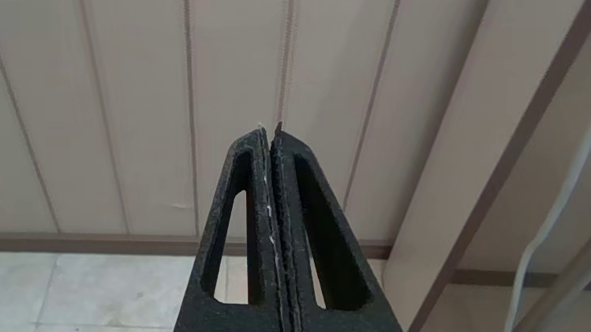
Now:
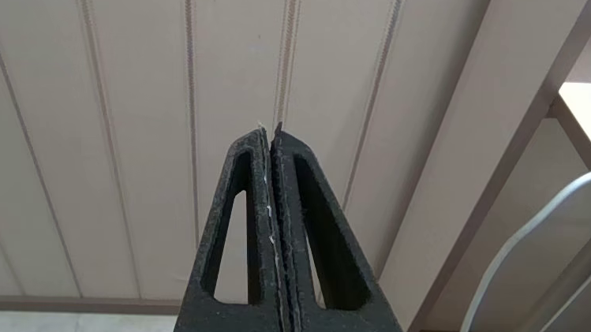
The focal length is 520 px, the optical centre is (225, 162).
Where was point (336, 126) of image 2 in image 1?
out of view
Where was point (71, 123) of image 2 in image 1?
out of view
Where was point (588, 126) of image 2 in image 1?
out of view
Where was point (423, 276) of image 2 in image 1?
[479, 166]
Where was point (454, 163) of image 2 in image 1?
out of view
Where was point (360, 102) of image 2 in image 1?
out of view
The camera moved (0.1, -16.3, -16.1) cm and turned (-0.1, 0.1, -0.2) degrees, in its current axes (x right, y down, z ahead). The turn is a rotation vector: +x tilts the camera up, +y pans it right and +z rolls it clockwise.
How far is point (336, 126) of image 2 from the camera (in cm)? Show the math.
Same point in image 1: out of view, so can't triangulate
Depth ≈ 73.5 cm
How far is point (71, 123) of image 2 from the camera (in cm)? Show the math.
Same point in image 1: out of view, so can't triangulate
Depth ≈ 74.2 cm
